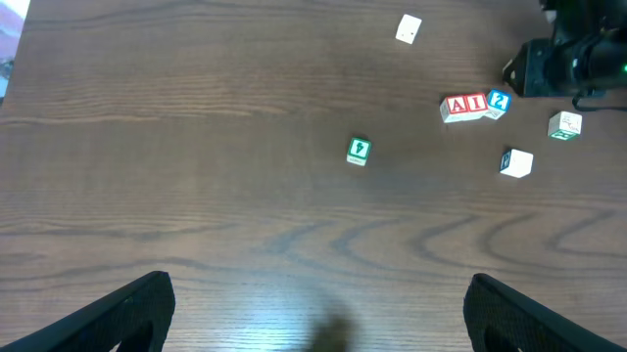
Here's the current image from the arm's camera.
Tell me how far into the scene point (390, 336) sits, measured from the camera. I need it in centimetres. 43.1 cm.
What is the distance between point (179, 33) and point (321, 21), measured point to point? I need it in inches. 10.3 in.
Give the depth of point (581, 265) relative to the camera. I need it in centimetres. 44.1 cm.
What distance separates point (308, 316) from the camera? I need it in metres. 0.444 m.
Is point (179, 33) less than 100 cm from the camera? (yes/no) Yes.
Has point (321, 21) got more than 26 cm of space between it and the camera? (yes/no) Yes.
